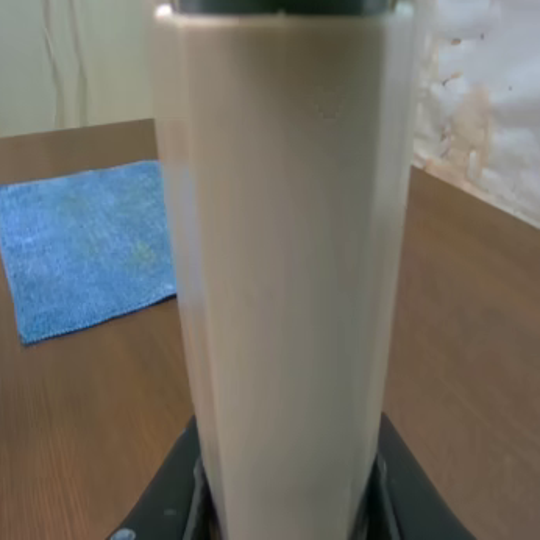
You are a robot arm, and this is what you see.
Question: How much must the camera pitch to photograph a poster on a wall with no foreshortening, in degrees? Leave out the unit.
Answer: 33

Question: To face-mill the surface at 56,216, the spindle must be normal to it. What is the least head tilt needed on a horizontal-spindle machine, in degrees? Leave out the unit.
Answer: 89

